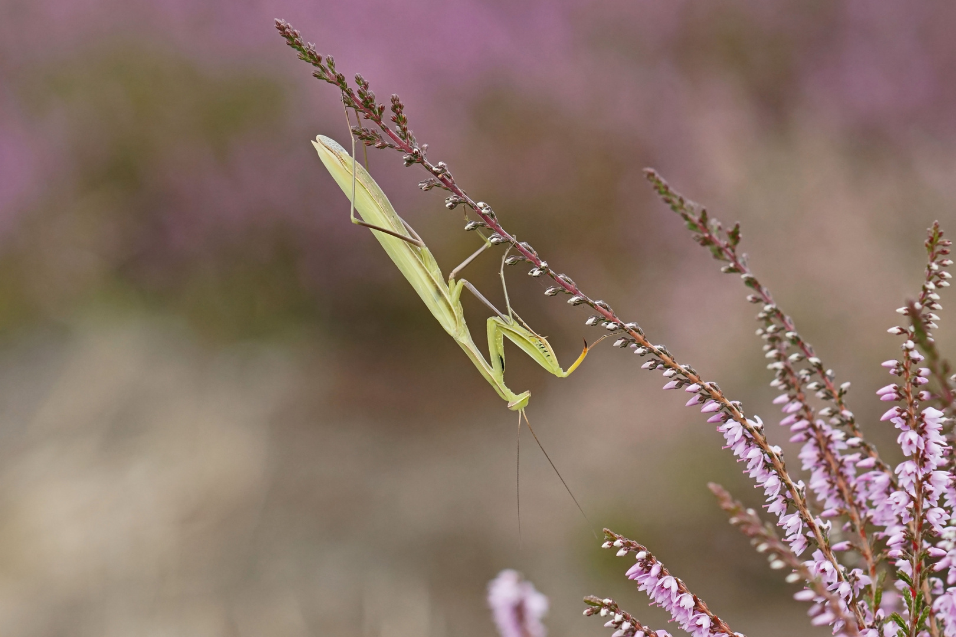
What is the longest measurement of the flowering heather stem at 631,333?
A. 30.1 centimetres B. 8.0 centimetres C. 15.5 centimetres
Answer: C
Estimate the camera's range to the heather sprig at 797,383.
A. 12.7 centimetres B. 20.7 centimetres
Answer: A
